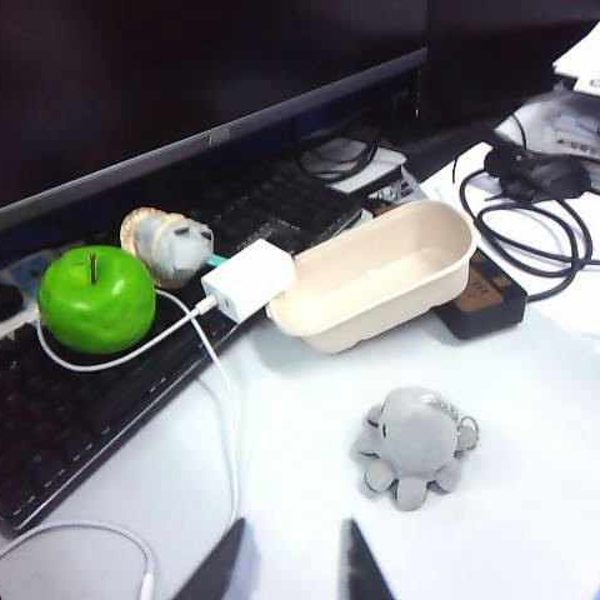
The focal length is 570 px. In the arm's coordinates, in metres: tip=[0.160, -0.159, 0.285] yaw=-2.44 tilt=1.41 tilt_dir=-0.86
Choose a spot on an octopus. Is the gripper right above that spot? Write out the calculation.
Octopus: at (415, 443)
Going straight down, the gripper lands: below the picture
Error right in the picture: about 0.036 m
Error up in the picture: about 0.192 m
Picture right, in the arm's axes = (cos(yaw), sin(yaw)) = (cos(-2.44), sin(-2.44)) = (-0.764, -0.645)
Picture up, in the arm's axes = (-sin(yaw), cos(yaw)) = (0.645, -0.764)
Move = error right * picture right + error up * picture up = 0.036 * (-0.764, -0.645) + 0.192 * (0.645, -0.764) = (0.096, -0.170) m
Target = tip + move = (0.160, -0.159) + (0.096, -0.170) = (0.256, -0.329) m
Length of the move = sqrt(0.096^2 + (-0.170)^2) = 0.195 m
Lined up (within 0.02 m)? 0.195 >= 0.02, so no
